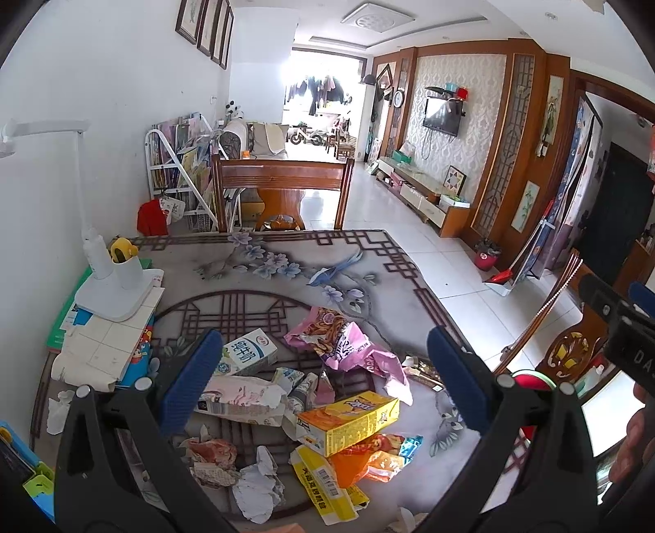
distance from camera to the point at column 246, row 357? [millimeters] 339
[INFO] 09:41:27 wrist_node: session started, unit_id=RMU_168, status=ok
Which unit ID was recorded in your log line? The recorded unit ID is RMU_168.
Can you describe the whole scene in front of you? A table with a floral and lattice pattern is strewn with empty packets, small boxes and crumpled wrappers, with a white lamp and some papers at its left side. Beyond it is a bright home with a wooden chair, a shelf of books, a wall-mounted TV and a white tiled floor. My two gripper fingers, with blue pads, reach in from the bottom of the view.
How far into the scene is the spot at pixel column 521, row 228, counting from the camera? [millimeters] 1837
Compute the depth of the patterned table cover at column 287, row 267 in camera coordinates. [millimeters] 590
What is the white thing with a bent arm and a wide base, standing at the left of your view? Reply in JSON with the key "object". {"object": "desk lamp"}
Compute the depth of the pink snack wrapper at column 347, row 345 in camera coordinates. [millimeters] 350
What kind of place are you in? A home living area
